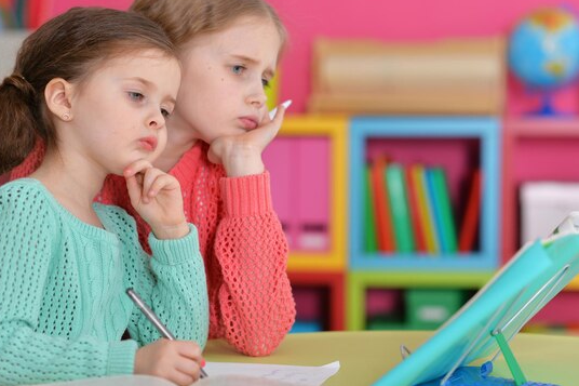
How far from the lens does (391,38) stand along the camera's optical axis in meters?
3.39

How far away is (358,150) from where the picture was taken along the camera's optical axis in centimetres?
309

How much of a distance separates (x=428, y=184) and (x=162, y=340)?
7.06ft

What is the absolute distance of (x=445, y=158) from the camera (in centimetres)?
342

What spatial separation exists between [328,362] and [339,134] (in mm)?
1831

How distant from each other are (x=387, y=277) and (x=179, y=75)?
186 cm

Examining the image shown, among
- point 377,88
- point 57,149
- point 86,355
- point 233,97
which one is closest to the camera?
point 86,355

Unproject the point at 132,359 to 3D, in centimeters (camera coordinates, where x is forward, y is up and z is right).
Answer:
(104, -17, -16)

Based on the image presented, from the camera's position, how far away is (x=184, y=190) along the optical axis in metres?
1.52

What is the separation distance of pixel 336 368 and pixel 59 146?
42cm

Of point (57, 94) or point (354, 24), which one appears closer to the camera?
point (57, 94)

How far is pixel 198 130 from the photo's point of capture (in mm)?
1499

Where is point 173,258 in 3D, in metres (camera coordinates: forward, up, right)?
(1.29, -0.08, -0.15)

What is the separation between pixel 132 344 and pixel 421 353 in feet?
1.07

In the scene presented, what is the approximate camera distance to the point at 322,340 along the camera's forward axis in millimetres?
1436

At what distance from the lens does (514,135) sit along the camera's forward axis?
3288 millimetres

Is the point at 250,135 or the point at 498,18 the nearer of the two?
the point at 250,135

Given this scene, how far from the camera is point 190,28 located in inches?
57.5

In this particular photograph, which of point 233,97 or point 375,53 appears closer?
point 233,97

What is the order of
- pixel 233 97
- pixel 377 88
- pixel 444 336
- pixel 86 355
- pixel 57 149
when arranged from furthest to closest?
pixel 377 88 > pixel 233 97 > pixel 57 149 > pixel 86 355 > pixel 444 336

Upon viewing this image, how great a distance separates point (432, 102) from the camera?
3.07 meters

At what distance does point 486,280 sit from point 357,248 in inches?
15.5

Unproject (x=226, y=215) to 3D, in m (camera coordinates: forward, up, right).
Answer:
(1.45, -0.03, -0.09)
